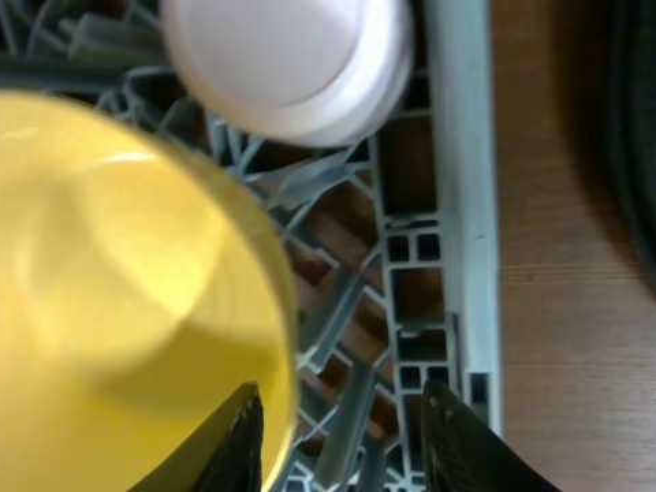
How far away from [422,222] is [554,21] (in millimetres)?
97

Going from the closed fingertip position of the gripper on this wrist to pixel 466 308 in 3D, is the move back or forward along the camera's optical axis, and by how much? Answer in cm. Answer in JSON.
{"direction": "forward", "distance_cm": 2.0}

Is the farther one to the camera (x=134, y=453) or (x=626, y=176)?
(x=626, y=176)

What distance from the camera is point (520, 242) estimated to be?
20.3 centimetres

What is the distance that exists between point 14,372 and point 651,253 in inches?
9.48

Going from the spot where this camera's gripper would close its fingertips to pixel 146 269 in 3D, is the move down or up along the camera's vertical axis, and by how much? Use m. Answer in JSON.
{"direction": "up", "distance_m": 0.026}

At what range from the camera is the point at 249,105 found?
0.111 m

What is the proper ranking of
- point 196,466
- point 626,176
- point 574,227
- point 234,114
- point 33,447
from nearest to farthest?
point 196,466 → point 234,114 → point 33,447 → point 626,176 → point 574,227

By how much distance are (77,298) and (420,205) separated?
0.141 metres

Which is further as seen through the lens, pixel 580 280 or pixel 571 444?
pixel 571 444

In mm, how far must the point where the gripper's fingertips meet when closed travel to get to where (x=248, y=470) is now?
23

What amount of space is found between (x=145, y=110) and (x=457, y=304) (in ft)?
0.584

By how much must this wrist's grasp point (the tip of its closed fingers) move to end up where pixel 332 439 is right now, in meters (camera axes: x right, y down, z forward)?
(-0.001, 0.044, 0.083)

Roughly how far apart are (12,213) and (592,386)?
253mm

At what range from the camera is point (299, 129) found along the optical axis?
113mm

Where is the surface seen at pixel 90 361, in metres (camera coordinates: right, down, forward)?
(-0.083, 0.040, 0.157)

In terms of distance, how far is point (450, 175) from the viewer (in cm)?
10.9

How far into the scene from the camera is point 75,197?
5.60 inches

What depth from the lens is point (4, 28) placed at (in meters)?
0.224

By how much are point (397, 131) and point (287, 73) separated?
9.9 cm

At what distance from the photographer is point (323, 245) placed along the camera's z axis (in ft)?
0.720

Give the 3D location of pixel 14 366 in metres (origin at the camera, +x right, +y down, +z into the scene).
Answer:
(-0.103, 0.040, 0.149)

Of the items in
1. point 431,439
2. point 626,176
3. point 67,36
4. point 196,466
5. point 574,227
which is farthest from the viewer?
point 67,36

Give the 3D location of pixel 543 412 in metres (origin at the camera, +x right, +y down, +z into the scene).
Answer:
(0.111, 0.086, 0.224)

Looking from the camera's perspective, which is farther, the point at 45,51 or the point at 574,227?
the point at 45,51

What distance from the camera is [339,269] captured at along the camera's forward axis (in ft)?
0.698

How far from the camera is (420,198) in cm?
20.1
